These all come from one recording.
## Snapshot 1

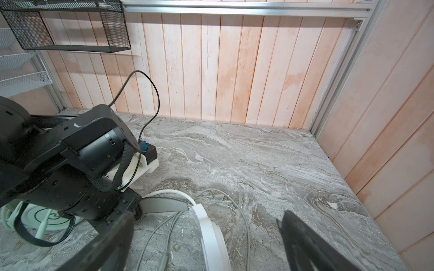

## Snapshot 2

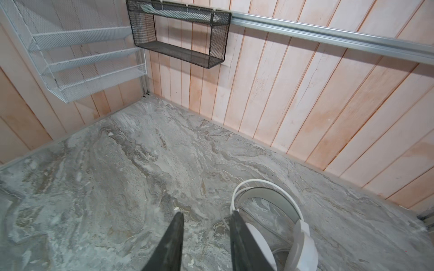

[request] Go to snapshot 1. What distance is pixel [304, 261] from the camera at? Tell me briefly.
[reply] Roughly 8 cm.
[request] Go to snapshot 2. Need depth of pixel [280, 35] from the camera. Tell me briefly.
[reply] Around 46 cm.
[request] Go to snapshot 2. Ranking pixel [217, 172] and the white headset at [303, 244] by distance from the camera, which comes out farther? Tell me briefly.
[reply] That would be pixel [217, 172].
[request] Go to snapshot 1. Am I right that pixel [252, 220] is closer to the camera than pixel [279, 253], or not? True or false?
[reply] False
